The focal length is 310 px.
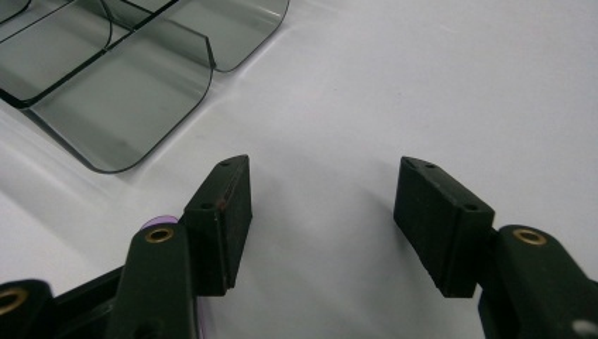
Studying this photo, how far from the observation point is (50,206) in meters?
0.11

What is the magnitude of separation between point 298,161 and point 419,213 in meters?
0.05

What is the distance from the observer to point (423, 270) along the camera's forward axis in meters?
0.10

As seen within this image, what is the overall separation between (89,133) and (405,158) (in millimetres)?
120

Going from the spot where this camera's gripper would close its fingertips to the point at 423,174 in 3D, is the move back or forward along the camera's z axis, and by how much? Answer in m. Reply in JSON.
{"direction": "back", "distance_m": 0.034}

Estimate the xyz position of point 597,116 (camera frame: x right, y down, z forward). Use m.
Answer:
(0.130, -0.023, 0.133)

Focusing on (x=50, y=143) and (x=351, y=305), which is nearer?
(x=351, y=305)

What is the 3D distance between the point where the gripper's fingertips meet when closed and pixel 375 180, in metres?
0.02

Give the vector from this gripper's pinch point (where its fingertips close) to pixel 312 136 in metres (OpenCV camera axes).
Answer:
(-0.003, -0.020, 0.012)

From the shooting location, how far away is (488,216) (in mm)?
61

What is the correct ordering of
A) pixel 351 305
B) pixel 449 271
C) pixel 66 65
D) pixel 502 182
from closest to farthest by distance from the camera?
pixel 449 271, pixel 351 305, pixel 502 182, pixel 66 65

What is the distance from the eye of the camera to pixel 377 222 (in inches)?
4.20

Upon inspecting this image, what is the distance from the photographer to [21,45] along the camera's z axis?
145 millimetres

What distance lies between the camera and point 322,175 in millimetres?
115

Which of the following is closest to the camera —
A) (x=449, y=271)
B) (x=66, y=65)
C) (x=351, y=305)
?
(x=449, y=271)

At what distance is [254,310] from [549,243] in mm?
75

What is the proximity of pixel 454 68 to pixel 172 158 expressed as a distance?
0.440ft

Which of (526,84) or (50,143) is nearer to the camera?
(50,143)

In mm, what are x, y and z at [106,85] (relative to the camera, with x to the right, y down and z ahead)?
(-85, -37, 134)

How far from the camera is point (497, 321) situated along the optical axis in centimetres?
5.7

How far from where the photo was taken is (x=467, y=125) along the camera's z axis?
0.424ft

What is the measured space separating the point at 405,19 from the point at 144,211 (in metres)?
0.16

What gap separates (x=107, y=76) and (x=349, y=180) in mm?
116

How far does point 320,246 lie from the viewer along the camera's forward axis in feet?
0.34

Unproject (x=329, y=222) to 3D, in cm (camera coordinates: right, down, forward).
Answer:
(1.1, 1.8, 10.6)

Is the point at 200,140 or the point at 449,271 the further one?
the point at 200,140

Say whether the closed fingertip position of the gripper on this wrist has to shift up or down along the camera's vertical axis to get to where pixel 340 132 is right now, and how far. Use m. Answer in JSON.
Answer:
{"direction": "up", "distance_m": 0.022}
